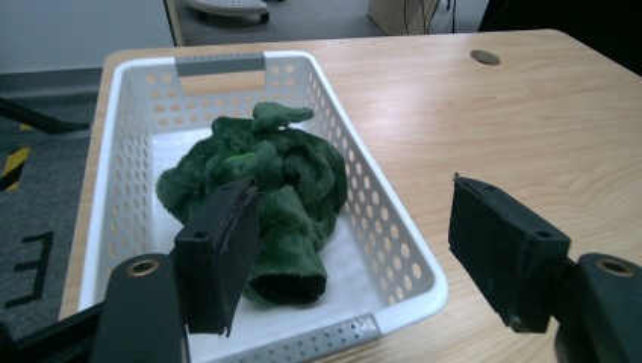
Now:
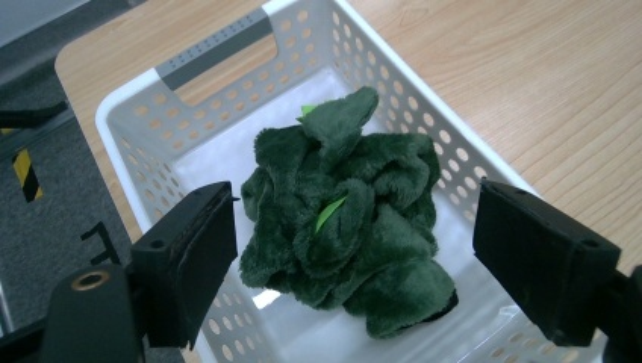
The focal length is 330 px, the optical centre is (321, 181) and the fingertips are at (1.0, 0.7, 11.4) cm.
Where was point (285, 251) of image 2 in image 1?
[197, 170]
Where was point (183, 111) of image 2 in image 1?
[180, 96]
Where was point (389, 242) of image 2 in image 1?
[280, 204]
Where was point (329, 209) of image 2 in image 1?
[242, 155]
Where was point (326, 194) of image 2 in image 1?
[245, 144]
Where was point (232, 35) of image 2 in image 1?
[236, 58]
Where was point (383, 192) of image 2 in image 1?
[290, 170]
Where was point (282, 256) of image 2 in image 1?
[193, 173]
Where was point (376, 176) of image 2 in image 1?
[287, 152]
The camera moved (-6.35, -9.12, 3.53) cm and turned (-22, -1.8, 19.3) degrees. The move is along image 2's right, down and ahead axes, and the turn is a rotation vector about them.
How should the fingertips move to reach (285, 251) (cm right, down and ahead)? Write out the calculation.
Match in image 1: (197, 170)
Lens distortion: small
With the camera's turn undone = (197, 170) rotated by (22, 1.8, -19.3) degrees = (183, 83)
Parallax in y = 83 − 251 = -168 px
Pixels from centre = 83 − 181 = -98 px
Depth = (focal length × move down − pixels from centre × move ahead) / parallax = (330 × (-9.12) − (-98) × 3.53) / (-168) = (-3009.6 − (-345.94)) / (-168) = -2663.66 / (-168) = 15.9 cm
Right of the camera = (x − centre x) × depth / focal length = (285 − 321) × 15.9 / 330 = -1.7 cm
Down from the camera = (y − centre y) × depth / focal length = (251 − 181) × 15.9 / 330 = 3.4 cm
From the fingertips = (right, down, depth) − fingertips = (-1.7, 3.4, 15.9) − (1.0, 0.7, 11.4) = (-2.7, 2.7, 4.5) cm
Between the fingers? no
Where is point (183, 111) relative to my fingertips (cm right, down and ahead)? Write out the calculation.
Match in image 1: (180, 96)
Lens distortion: small
With the camera's turn undone = (180, 96) rotated by (22, 1.8, -19.3) degrees = (124, 7)
Parallax in y = 7 − 111 = -104 px
Pixels from centre = 7 − 181 = -174 px
Depth = (focal length × move down − pixels from centre × move ahead) / parallax = (330 × (-9.12) − (-174) × 3.53) / (-104) = (-3009.6 − (-614.22)) / (-104) = -2395.38 / (-104) = 23.0 cm
Right of the camera = (x − centre x) × depth / focal length = (183 − 321) × 23.0 / 330 = -9.6 cm
Down from the camera = (y − centre y) × depth / focal length = (111 − 181) × 23.0 / 330 = -4.9 cm
From the fingertips = (right, down, depth) − fingertips = (-9.6, -4.9, 23.0) − (1.0, 0.7, 11.4) = (-10.6, -5.6, 11.6) cm
Between the fingers? no
